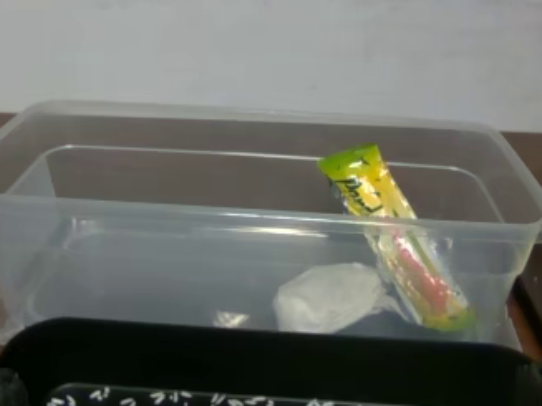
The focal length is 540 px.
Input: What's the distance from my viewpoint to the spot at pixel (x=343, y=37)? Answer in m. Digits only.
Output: 0.564
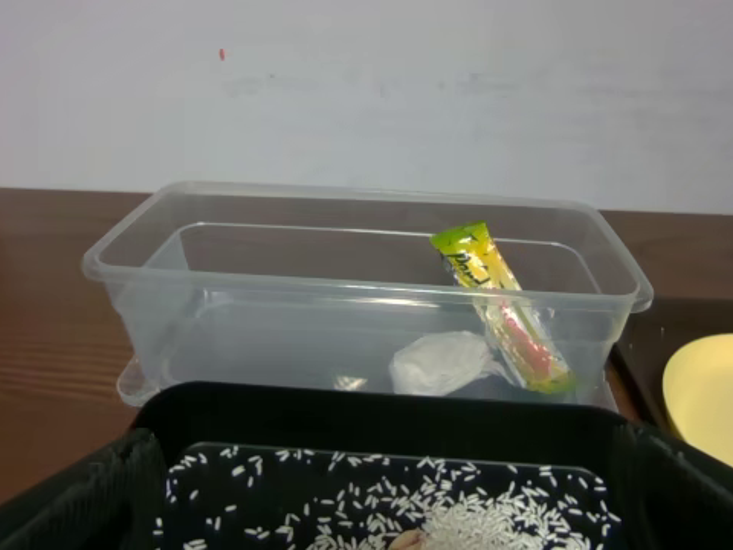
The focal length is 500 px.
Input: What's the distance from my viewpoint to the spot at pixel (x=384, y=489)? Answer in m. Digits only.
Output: 0.265
